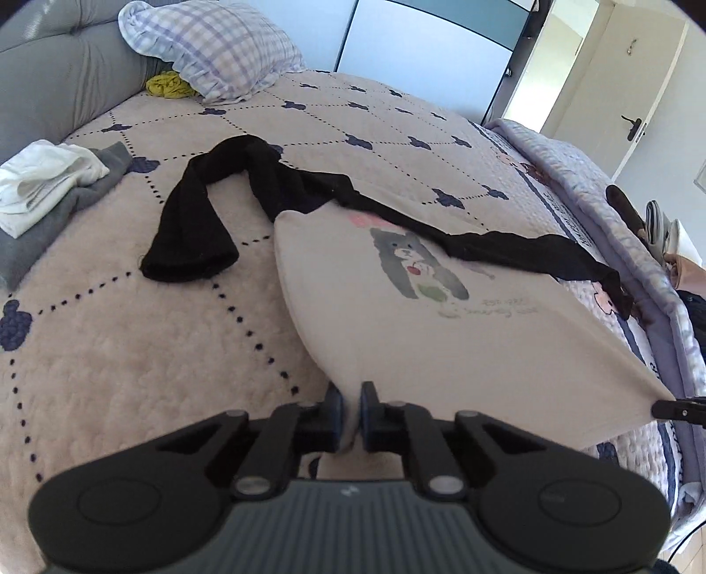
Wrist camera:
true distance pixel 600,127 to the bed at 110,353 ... 2.640 meters.
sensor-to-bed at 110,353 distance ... 0.191 meters.
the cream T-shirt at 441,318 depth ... 0.267 meters.
